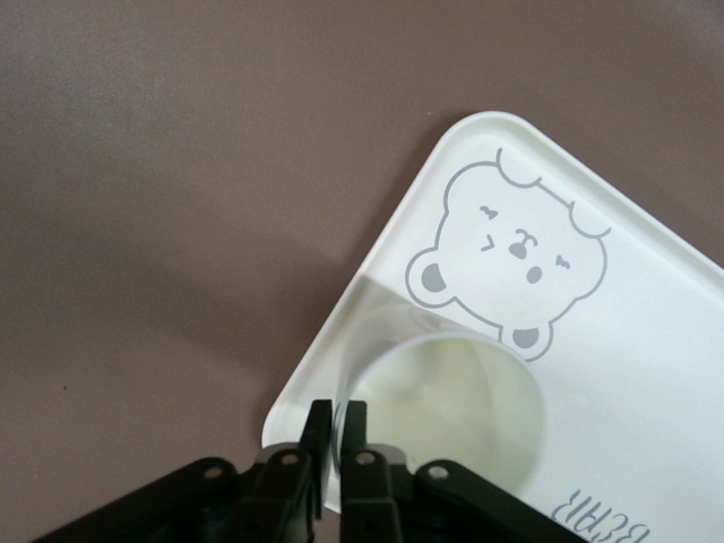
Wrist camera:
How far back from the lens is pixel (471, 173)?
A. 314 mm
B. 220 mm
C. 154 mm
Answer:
B.
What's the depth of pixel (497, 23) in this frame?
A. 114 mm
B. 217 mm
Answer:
B.
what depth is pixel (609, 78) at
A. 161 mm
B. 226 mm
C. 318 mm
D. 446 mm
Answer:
B.
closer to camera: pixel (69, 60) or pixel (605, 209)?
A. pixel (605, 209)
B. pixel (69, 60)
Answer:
B.
